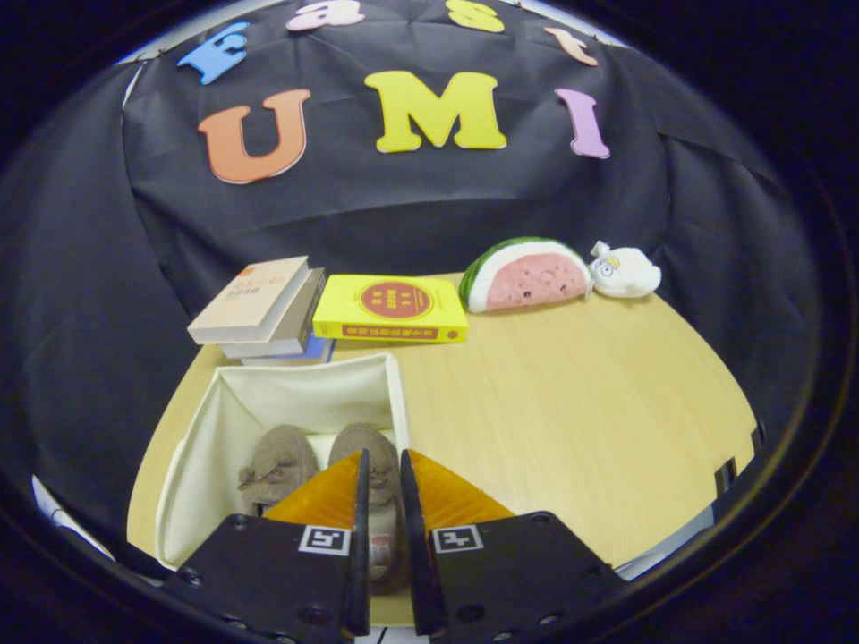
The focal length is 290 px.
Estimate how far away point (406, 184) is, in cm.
67.3
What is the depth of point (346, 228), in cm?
73.5
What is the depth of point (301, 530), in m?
0.063
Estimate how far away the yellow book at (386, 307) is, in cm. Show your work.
Real span ≈ 25.9 cm
Opposite edges: (317, 305), (463, 311)
Span in the image = √((463 − 317)² + (311 − 305)²) = 146 px
Distance = focal length × real span ÷ span in the image = 290 × 25.9 ÷ 146 = 51.4 cm
